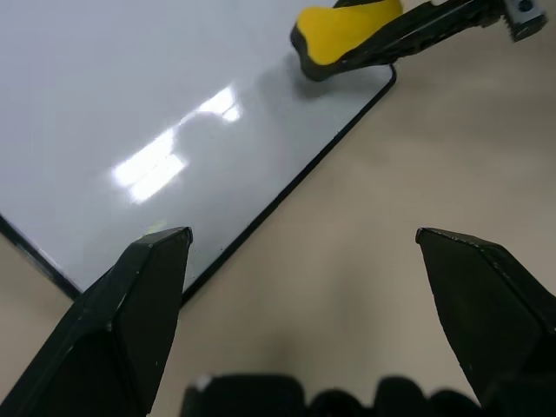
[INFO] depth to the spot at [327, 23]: 187 millimetres.
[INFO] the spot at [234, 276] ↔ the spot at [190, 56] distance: 120 millimetres.
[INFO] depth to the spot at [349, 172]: 218 millimetres.
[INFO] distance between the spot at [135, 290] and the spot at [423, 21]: 184 millimetres.
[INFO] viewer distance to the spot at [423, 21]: 171 millimetres.
